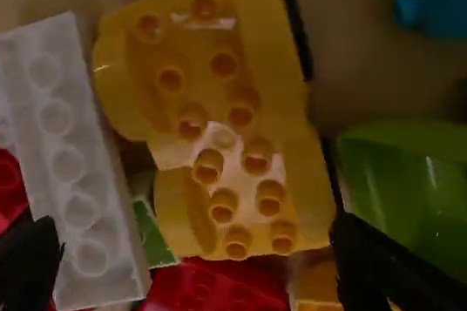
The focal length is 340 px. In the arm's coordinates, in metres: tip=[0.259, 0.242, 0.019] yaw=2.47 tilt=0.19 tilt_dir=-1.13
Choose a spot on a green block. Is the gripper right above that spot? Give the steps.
Green block: pixel (151, 233)
Going straight down, the gripper lands at: (206, 197)
Offset right in the image ≈ -0.019 m
Offset up in the image ≈ -0.015 m
Image right, in the arm's axes = (cos(yaw), sin(yaw)) = (cos(2.47), sin(2.47)) = (-0.783, 0.622)
Image up, in the arm's axes = (-sin(yaw), cos(yaw)) = (-0.622, -0.783)
Move = offset right · image right + offset up · image up = -0.019 · (-0.783, 0.622) + (-0.015) · (-0.622, -0.783) = (0.024, 0.000) m
Target = tip + move = (0.259, 0.242) + (0.024, 0.000) = (0.283, 0.242) m
Length of the move = √(0.024² + 0.000²) = 0.024 m
Lined up (within 0.02 m)? 0.024 ≥ 0.02, so no
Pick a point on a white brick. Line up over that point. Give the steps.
White brick: pixel (68, 164)
Going straight down, the gripper lands at: (206, 197)
Offset right in the image ≈ -0.048 m
Offset up in the image ≈ 0.008 m
Image right, in the arm's axes = (cos(yaw), sin(yaw)) = (cos(2.47), sin(2.47)) = (-0.783, 0.622)
Image up, in the arm's axes = (-sin(yaw), cos(yaw)) = (-0.622, -0.783)
Move = offset right · image right + offset up · image up = -0.048 · (-0.783, 0.622) + 0.008 · (-0.622, -0.783) = (0.033, -0.036) m
Target = tip + move = (0.259, 0.242) + (0.033, -0.036) = (0.292, 0.206) m
Length of the move = √(0.033² + (-0.036)²) = 0.049 m
Lined up before the move (within 0.02 m)? 0.049 ≥ 0.02, so no
